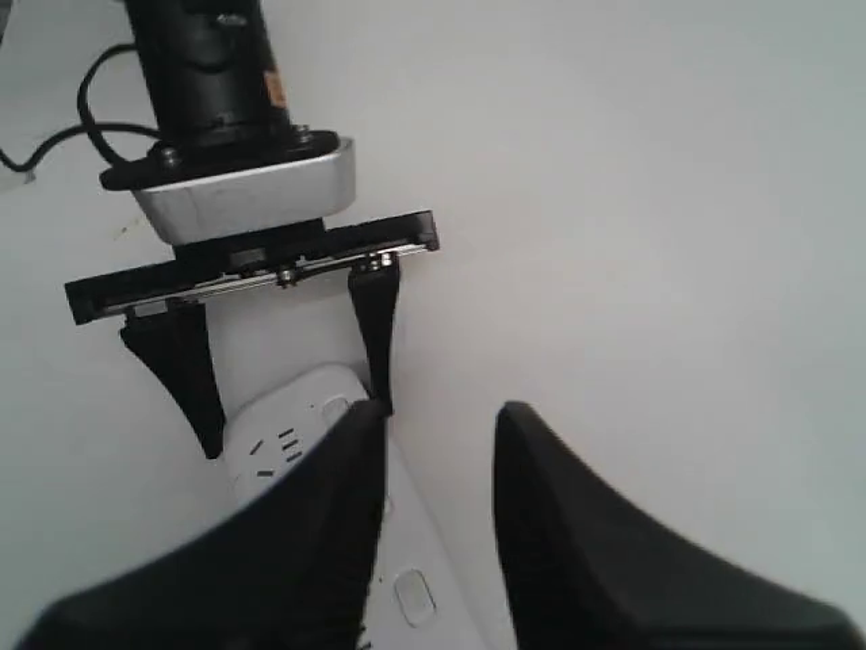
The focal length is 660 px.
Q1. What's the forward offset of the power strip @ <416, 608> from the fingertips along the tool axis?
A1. 10.0 centimetres

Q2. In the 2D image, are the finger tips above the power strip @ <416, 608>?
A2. yes

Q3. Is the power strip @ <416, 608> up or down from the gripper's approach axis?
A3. down

